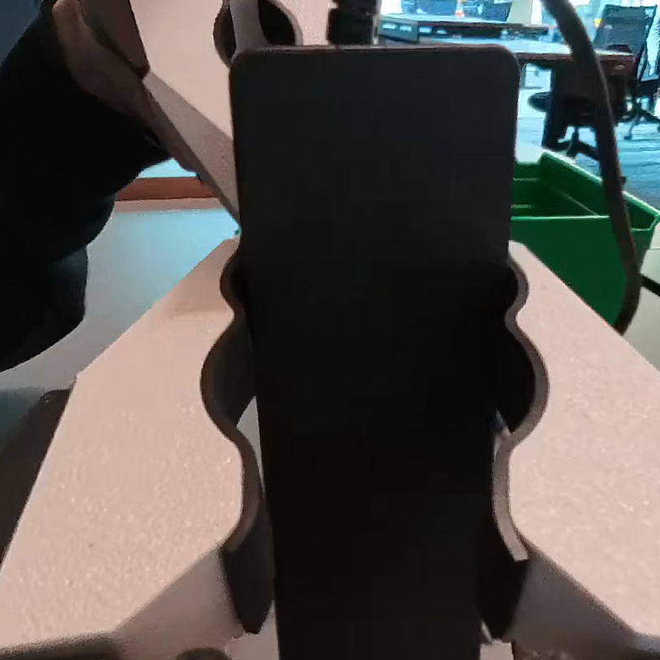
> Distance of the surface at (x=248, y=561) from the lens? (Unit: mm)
That's 75 mm.
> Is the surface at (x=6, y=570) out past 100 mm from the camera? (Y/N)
N
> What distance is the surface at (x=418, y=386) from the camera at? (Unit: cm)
About 12.3 cm from the camera.
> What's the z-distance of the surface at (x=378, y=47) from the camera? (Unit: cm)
10.1 cm.
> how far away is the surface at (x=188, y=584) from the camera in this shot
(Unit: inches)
2.7 in, roughly.
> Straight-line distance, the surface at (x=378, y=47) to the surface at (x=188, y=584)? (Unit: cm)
It comes to 7.9 cm.
